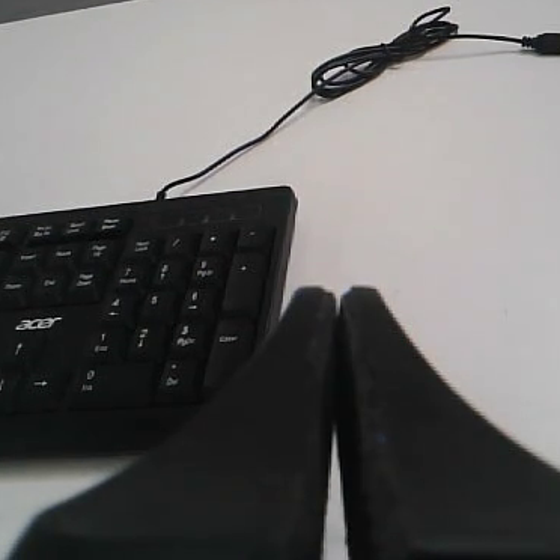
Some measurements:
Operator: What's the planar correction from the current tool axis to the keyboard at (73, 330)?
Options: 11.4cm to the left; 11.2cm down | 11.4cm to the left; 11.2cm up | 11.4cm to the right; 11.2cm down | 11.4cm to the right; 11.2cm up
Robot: 11.4cm to the left; 11.2cm down
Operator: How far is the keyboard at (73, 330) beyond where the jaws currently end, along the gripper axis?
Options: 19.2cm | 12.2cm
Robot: 19.2cm
